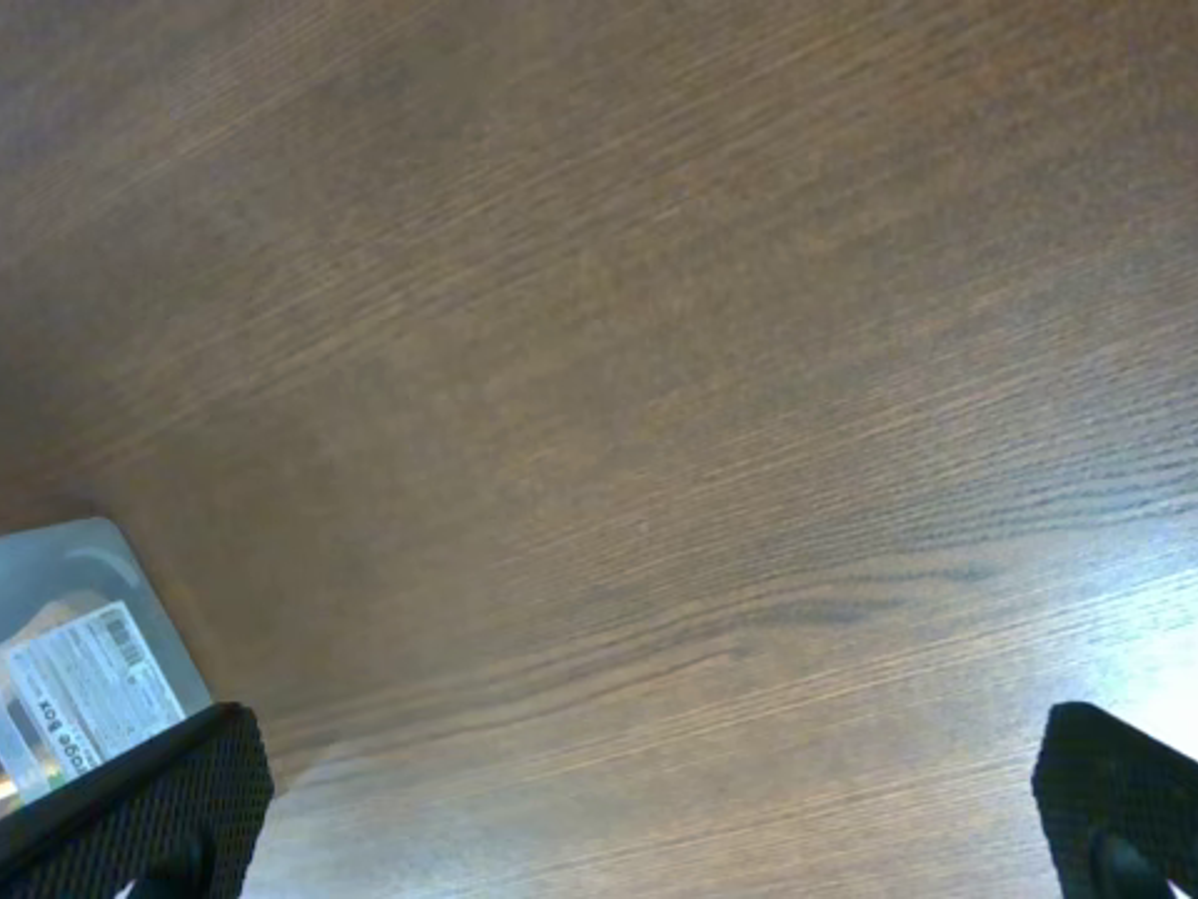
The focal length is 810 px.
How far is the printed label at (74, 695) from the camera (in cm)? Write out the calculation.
Real size ≈ 5.4 cm
Endpoints: (33, 718), (150, 655)
Apparent size = √((150 − 33)² + (718 − 655)²) = 133 px
Distance from the camera = focal length × real size / apparent size = 810 × 5.4 / 133 = 32.9 cm
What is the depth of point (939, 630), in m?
0.31
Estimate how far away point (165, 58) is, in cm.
33.3
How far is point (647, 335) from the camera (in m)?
0.31
